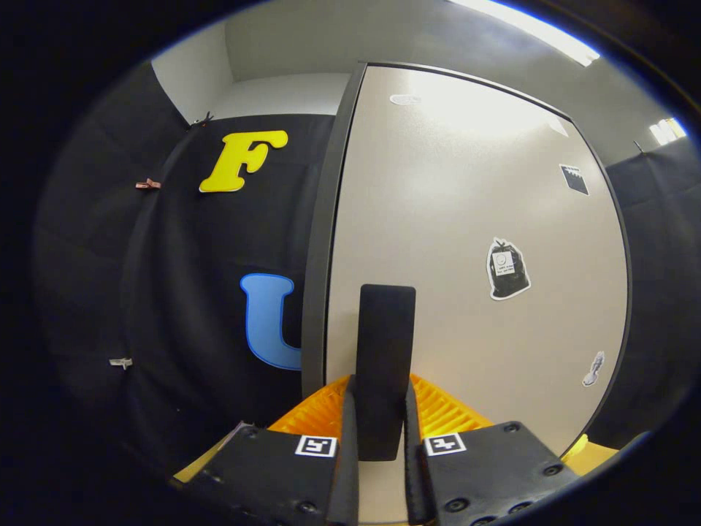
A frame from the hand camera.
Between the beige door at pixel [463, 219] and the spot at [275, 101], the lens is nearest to the beige door at pixel [463, 219].
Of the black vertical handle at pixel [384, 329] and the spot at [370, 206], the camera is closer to the black vertical handle at pixel [384, 329].
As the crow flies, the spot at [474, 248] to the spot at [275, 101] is 125.7 cm.
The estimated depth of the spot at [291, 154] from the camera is 75.5 cm.
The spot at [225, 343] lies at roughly 62.2 cm from the camera.
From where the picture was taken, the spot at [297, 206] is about 72.0 cm away.
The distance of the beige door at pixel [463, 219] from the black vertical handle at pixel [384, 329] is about 11.9 cm.
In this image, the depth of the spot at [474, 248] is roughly 16.3 cm.
